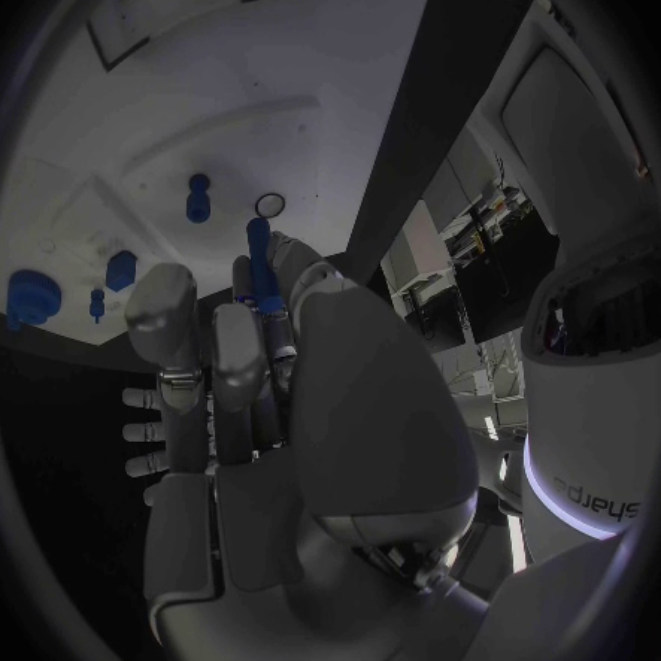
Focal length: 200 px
Question: How far away does the point at [260, 160] sit from the point where this was shot in millimetres?
Answer: roughly 93 millimetres

Question: How far would I have to move to get from the point at [311, 220] to the point at [439, 203] in a straight line in millimetres?
Answer: roughly 1008 millimetres

Question: What is the depth value of the point at [188, 158] in millimetres?
Answer: roughly 72 millimetres

Question: Tell me how far into the scene the point at [352, 169] sits, measured from the camera. Report lengths in millimetres.
Answer: roughly 133 millimetres

Question: From the camera, how far is the point at [311, 220] in millimetres?
Answer: roughly 164 millimetres

